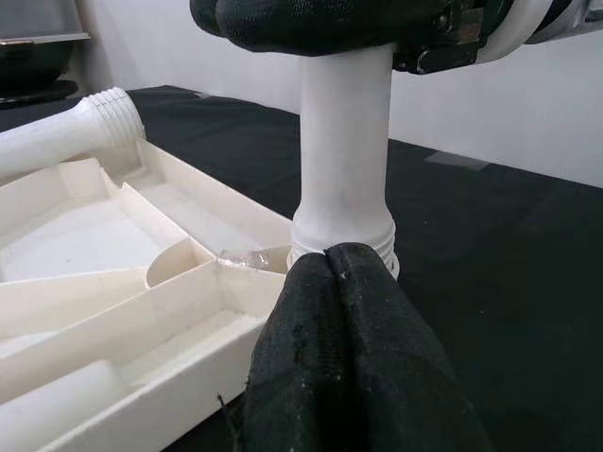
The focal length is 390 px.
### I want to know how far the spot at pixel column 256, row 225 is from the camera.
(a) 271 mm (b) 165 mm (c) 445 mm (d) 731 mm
a

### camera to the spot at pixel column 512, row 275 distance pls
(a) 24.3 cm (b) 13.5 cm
a

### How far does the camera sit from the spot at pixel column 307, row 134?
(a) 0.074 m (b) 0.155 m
b

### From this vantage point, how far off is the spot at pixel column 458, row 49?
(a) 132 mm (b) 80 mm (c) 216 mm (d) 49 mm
a

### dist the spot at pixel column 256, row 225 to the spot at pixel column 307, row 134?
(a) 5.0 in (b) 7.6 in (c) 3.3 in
a

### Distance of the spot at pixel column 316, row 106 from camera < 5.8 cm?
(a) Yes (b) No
b

